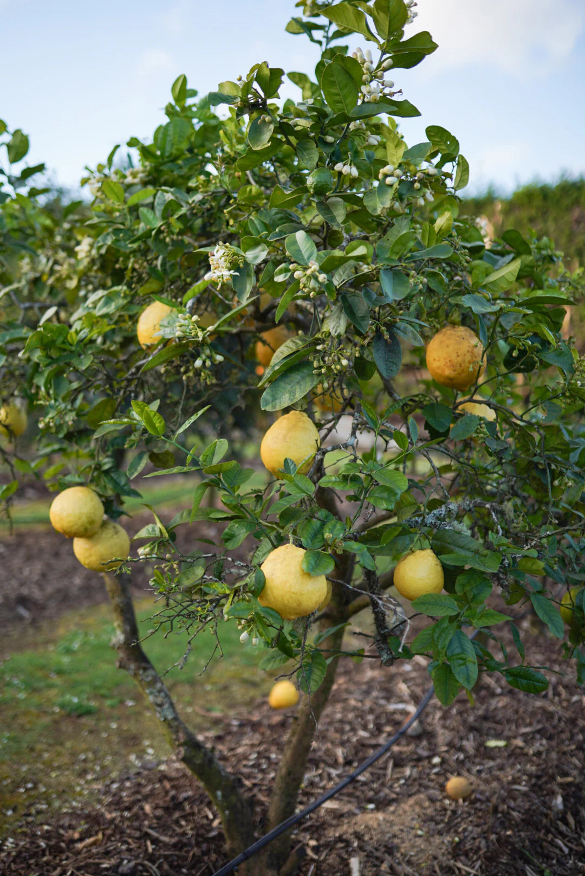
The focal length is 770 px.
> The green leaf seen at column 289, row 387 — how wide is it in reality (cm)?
approx. 3.6 cm
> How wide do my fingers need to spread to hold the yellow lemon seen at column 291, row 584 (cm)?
approx. 7.4 cm
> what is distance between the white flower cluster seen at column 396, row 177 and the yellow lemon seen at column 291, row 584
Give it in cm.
approx. 47.7 cm
